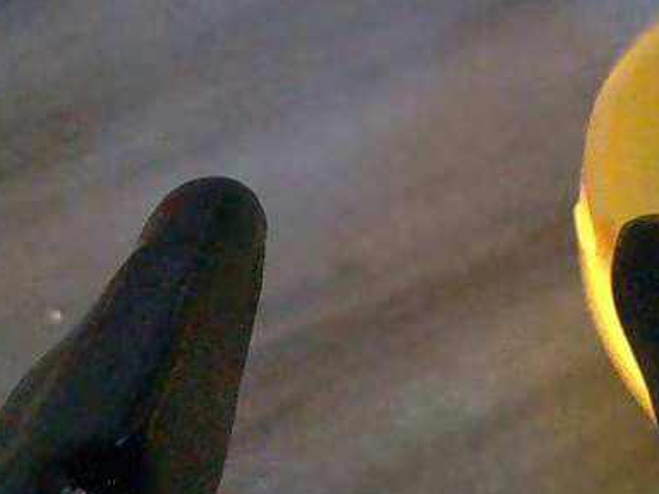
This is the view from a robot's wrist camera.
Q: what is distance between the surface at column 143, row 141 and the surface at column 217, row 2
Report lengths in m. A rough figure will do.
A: ~0.06 meters.
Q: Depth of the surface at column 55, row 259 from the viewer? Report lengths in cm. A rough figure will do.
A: ~18 centimeters.
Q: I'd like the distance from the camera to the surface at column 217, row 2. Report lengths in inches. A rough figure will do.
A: ~9 inches.
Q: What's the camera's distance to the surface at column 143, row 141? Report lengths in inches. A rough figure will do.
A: ~8 inches.
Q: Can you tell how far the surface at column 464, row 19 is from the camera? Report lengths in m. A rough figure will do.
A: ~0.21 meters.
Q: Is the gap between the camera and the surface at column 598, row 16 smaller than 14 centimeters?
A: No.
